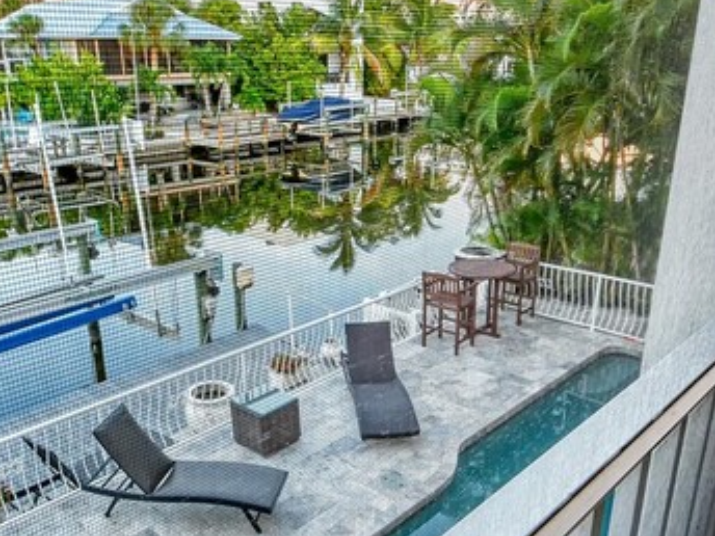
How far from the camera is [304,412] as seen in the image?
6.03 m

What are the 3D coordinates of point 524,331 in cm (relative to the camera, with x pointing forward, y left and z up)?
(751, -196, -77)

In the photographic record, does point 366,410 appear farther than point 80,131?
Yes

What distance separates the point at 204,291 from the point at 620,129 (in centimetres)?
759

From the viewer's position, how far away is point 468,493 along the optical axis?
3.97 meters

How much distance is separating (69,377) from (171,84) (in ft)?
18.9

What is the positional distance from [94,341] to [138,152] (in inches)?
164

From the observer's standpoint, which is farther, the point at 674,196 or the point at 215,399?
the point at 215,399

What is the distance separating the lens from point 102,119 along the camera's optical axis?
14.1 ft

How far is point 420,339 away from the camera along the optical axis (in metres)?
7.28

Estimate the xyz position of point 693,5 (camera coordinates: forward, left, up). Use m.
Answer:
(1.57, -0.78, 0.61)

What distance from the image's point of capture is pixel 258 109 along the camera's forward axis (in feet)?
13.5

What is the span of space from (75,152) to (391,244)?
12.9ft

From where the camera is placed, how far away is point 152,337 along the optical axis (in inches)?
349

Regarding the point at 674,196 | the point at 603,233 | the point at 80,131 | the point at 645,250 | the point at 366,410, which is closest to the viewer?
the point at 674,196

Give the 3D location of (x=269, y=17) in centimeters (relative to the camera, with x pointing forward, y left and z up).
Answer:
(296, 42, 115)

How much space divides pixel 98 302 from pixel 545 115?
244 inches

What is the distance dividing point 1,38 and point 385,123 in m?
3.04

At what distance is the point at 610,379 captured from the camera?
114 inches

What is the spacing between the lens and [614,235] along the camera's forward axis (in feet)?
10.1

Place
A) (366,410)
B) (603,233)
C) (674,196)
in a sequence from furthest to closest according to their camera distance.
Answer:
(366,410) → (603,233) → (674,196)

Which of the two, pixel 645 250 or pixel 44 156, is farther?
pixel 44 156

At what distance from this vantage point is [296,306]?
8549mm
